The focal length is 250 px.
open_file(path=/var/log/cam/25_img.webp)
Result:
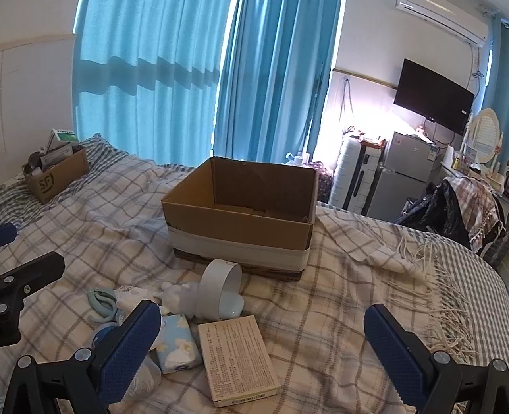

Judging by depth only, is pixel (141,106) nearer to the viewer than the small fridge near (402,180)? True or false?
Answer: True.
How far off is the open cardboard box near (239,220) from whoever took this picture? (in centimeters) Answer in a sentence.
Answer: The depth of the open cardboard box near (239,220) is 32.1cm.
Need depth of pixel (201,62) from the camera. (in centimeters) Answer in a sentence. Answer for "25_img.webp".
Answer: The distance between the lens and pixel (201,62) is 165.6cm.
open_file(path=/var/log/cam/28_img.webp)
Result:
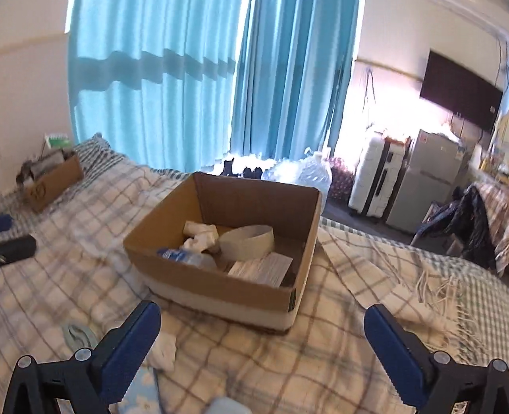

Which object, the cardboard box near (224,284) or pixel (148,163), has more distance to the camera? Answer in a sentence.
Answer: Checking the cardboard box near (224,284) against pixel (148,163), the farther from the camera turns out to be pixel (148,163).
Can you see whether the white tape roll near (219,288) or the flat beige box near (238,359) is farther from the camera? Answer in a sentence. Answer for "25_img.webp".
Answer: Given the white tape roll near (219,288) and the flat beige box near (238,359), the farther one from the lens is the white tape roll.
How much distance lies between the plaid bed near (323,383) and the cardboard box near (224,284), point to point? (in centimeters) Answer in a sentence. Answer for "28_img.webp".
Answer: The real-world distance between the plaid bed near (323,383) and the cardboard box near (224,284) is approximately 17.5cm.
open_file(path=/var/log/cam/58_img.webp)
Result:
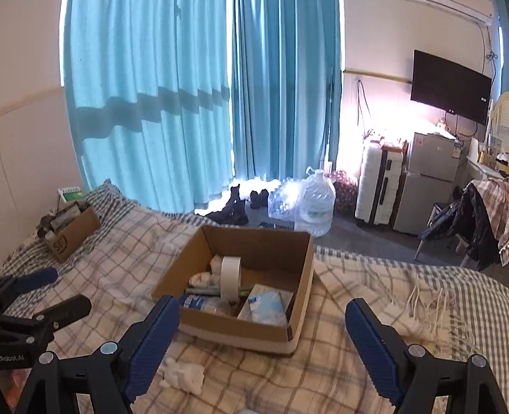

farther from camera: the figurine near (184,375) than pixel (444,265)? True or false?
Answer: False.
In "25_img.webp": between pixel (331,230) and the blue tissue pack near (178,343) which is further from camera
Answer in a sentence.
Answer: Depth comparison of pixel (331,230) and the blue tissue pack near (178,343): the farther is pixel (331,230).
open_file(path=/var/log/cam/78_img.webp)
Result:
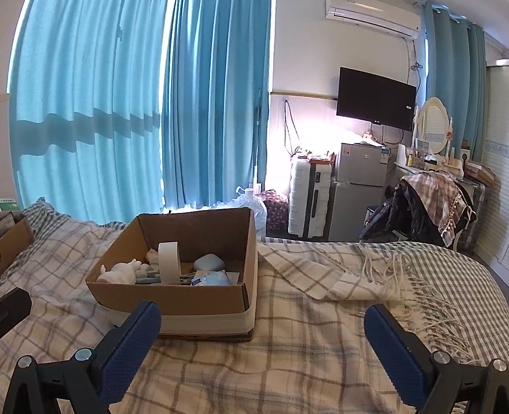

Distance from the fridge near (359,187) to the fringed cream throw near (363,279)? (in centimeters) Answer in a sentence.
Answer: The fridge near (359,187) lies at a distance from the fringed cream throw near (363,279) of about 152.9cm.
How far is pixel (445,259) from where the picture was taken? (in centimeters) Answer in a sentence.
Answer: Along the camera's viewing axis, pixel (445,259) is 45.2cm out.
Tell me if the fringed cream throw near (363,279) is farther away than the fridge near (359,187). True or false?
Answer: False.
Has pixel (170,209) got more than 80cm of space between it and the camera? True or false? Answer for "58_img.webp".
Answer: True.
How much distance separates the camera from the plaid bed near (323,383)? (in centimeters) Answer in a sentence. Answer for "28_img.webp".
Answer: The photo places the plaid bed near (323,383) at a depth of 23.1cm.
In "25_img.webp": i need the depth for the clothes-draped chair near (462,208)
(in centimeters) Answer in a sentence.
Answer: The camera is separated from the clothes-draped chair near (462,208) by 88.6cm.
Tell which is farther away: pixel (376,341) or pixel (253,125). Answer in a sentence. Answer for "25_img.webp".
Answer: Of pixel (376,341) and pixel (253,125), the more distant from the viewpoint is pixel (253,125).
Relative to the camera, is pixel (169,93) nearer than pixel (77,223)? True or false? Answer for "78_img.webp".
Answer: False.
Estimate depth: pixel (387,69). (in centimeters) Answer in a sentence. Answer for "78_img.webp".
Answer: The depth of pixel (387,69) is 174.4cm.
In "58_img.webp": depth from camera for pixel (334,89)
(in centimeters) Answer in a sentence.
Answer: In camera coordinates, pixel (334,89) has a depth of 187.7cm.
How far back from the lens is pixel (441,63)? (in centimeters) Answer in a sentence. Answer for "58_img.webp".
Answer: Pixel (441,63) lies at roughly 125.5cm from the camera.
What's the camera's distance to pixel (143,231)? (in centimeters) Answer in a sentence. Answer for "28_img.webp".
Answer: Pixel (143,231) is at a depth of 31.2cm.
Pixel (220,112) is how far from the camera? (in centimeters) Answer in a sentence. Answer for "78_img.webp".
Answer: Pixel (220,112) lies at roughly 213.0cm from the camera.
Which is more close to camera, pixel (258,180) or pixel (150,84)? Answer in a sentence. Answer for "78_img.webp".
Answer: Of pixel (258,180) and pixel (150,84), the shallower in depth is pixel (150,84).
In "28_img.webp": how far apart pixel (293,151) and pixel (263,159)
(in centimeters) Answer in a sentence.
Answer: Measured in 3D, the distance from pixel (293,151) to pixel (263,159) is 33.2cm.
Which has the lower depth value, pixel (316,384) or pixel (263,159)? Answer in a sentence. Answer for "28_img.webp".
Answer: Of pixel (263,159) and pixel (316,384), the one nearer the lens is pixel (316,384).
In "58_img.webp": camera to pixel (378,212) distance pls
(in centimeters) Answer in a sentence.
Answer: Pixel (378,212) is at a depth of 175.3cm.
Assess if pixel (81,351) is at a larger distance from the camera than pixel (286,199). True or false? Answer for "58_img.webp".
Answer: False.
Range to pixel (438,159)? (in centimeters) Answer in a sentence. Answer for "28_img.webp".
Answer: Looking through the camera, pixel (438,159) is about 134.9cm away.
